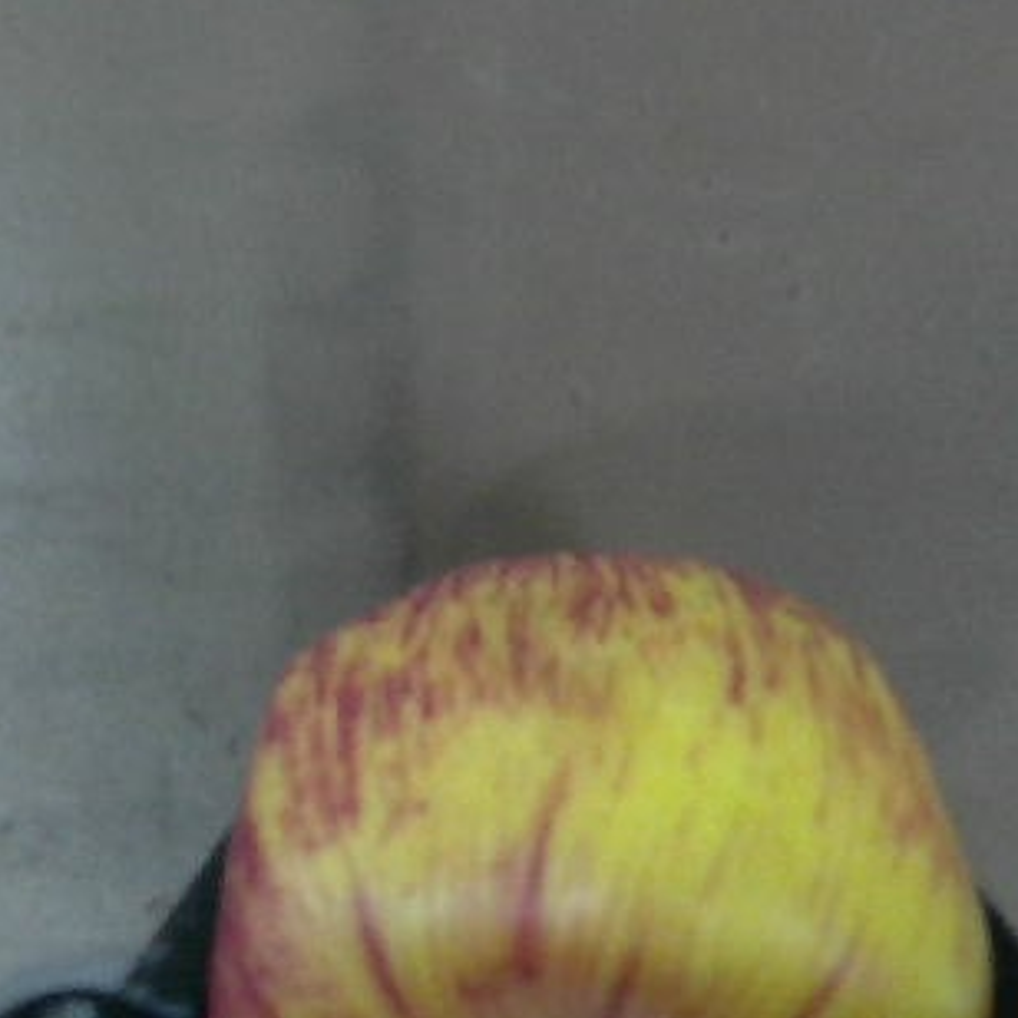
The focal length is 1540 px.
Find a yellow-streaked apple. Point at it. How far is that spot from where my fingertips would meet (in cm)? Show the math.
Where the fingertips would meet: at (563, 858), depth ≈ 16.0 cm
Yellow-streaked apple: at (593, 827), depth ≈ 11.4 cm
Ahead = object depth − fingertip depth = 11.4 − 16.0 = -4.6 cm
Right of the fingertips ≈ -0.1 cm
Down from the fingertips ≈ -1.9 cm
Distance = √(ahead² + right² + down²) = √((-4.6)² + (-0.1)² + (-1.9)²) = 5.0 cm
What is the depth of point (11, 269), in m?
0.170
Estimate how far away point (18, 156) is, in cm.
16.8
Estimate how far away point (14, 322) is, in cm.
17.0
